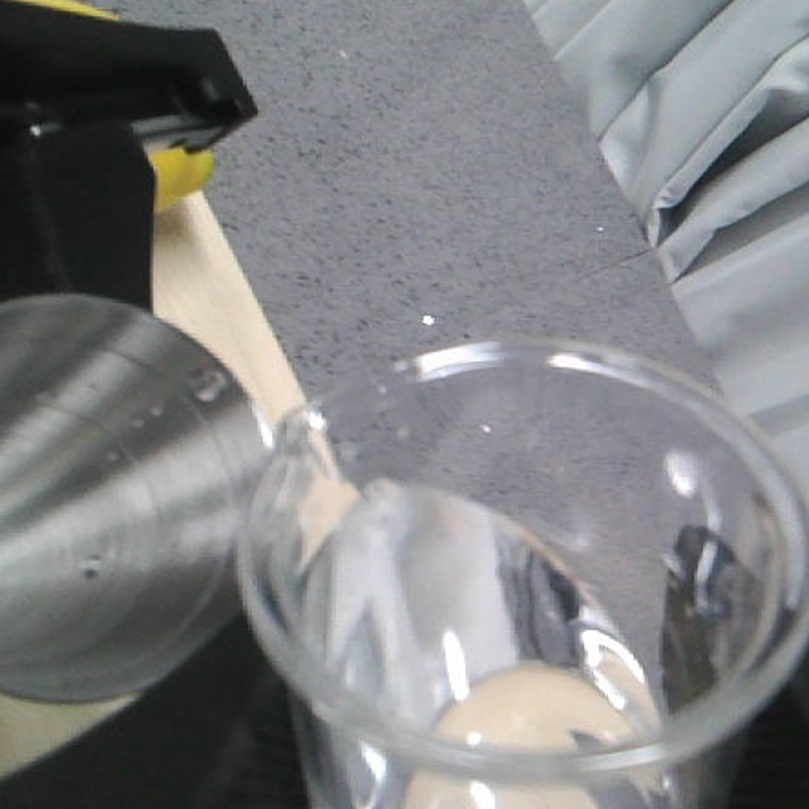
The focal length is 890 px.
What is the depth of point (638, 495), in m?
0.105
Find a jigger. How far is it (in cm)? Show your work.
Pixel: (101, 444)
Endpoints: (102, 298), (102, 696)
Size in the image = 696 - 298 = 398 px
Actual size ≈ 4.7 cm
Distance from the camera = focal length * actual size / size in the image = 890 * 4.7 / 398 = 10.5 cm
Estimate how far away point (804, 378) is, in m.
0.608
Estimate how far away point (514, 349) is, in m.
0.103
